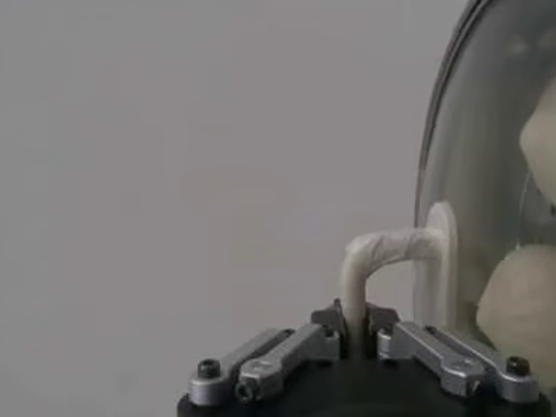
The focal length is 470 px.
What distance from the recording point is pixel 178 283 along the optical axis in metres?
0.531

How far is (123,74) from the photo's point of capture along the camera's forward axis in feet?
1.797

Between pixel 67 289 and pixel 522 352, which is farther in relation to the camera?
pixel 67 289

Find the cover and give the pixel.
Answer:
(472,155)

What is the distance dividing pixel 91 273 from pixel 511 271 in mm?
441

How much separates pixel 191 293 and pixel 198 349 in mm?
61

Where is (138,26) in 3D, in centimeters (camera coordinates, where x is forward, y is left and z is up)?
(55.2, 15.8, 20.9)

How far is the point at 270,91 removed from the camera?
541 mm

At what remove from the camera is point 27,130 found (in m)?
0.543

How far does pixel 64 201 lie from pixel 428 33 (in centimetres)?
45.5

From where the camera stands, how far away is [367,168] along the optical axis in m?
0.528

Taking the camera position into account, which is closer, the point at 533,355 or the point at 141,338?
the point at 533,355

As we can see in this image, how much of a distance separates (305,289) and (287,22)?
0.310 meters

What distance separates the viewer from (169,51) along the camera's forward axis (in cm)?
54.9

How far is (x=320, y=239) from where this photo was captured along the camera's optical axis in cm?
52.7

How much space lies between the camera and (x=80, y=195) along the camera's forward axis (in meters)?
0.538

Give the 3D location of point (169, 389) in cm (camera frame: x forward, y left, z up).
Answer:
(52.5, 11.6, -19.7)

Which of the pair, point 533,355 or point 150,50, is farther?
point 150,50
